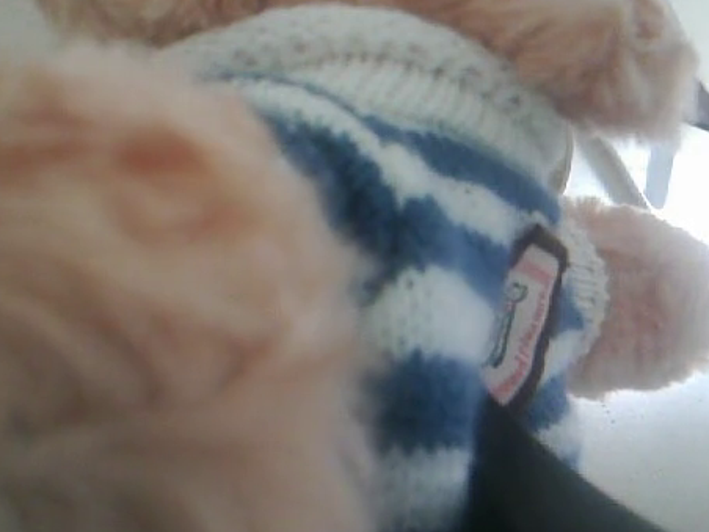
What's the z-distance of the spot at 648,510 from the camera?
Looks like 50.6 centimeters.
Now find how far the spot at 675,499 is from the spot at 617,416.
approx 8.6 centimeters
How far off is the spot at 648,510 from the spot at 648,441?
I'd say 4.7 centimeters.
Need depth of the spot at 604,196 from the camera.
57.0 centimeters from the camera.
